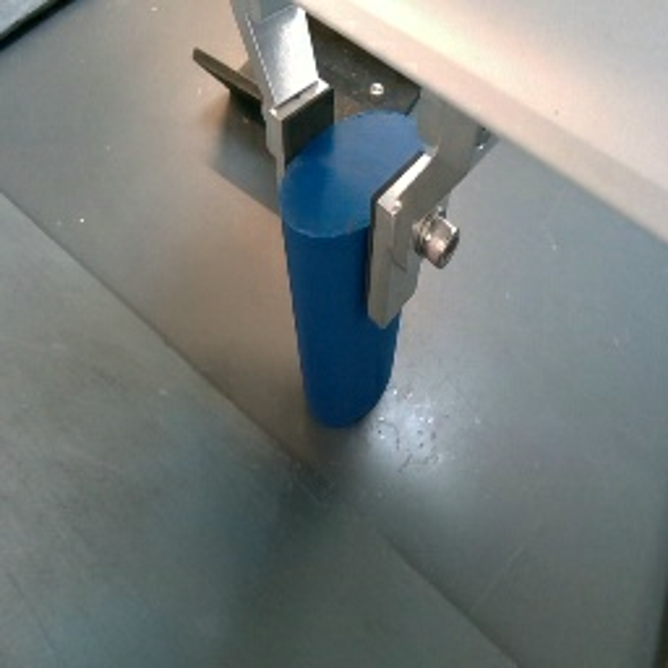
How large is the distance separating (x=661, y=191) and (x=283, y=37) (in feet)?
0.336

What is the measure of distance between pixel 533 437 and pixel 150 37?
1.153ft

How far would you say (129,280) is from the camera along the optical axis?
9.25 inches

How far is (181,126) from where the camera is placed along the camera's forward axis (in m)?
0.286

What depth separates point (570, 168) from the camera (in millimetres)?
66

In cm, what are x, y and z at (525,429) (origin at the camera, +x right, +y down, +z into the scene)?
(9.9, 3.6, 20.2)

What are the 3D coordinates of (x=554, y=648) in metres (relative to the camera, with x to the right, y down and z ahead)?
(0.094, 0.097, 0.166)

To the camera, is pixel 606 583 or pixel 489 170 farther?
pixel 489 170

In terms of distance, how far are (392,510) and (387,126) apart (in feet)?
0.408

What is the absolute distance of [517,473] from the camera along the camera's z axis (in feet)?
0.633

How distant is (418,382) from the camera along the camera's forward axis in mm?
211

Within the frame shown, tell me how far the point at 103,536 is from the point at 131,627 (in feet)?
0.078

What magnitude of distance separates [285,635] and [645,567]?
16.3cm

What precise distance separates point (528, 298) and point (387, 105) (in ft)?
0.453

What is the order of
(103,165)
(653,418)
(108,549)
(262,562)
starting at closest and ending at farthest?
(108,549), (262,562), (653,418), (103,165)

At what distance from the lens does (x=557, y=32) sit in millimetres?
63

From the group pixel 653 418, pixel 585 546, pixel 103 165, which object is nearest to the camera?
pixel 585 546

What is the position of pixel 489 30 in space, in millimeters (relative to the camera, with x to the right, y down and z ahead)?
(28, -39, 69)

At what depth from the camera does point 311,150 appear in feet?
0.424

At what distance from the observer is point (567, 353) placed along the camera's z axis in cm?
21.8

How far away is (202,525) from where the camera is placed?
0.135 m

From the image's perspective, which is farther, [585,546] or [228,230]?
[228,230]

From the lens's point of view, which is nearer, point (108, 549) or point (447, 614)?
point (108, 549)
